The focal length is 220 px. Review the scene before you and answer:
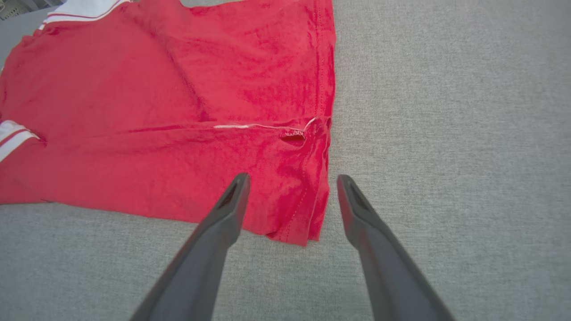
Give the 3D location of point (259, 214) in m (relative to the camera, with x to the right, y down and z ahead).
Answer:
(-0.017, 0.038, 0.151)

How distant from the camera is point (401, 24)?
0.20m

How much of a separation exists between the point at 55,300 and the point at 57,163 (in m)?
0.11

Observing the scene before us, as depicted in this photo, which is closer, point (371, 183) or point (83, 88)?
point (371, 183)

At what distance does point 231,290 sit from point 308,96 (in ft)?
0.49

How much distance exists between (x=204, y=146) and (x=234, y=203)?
0.10m

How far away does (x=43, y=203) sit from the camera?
18.5cm

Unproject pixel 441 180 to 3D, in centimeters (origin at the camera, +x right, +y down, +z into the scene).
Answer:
(10.8, 1.5, 14.9)

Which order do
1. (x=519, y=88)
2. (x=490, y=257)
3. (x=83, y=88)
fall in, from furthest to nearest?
(x=83, y=88)
(x=519, y=88)
(x=490, y=257)

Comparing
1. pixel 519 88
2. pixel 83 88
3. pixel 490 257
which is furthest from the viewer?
pixel 83 88

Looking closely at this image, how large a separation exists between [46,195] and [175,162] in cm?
12.0

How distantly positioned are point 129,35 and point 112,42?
0.071ft

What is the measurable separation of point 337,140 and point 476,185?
0.10 meters

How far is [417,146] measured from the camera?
15.8 cm

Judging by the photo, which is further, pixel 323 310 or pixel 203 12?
pixel 203 12

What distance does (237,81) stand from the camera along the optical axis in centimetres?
18.6

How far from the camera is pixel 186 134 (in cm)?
17.4

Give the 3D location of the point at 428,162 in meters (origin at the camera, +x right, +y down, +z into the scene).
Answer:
(0.102, 0.002, 0.153)

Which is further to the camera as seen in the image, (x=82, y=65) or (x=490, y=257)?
(x=82, y=65)

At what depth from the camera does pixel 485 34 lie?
186 mm

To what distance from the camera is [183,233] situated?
16.0 cm

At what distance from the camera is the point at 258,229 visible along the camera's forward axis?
150 millimetres

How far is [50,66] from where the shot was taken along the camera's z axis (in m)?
0.24
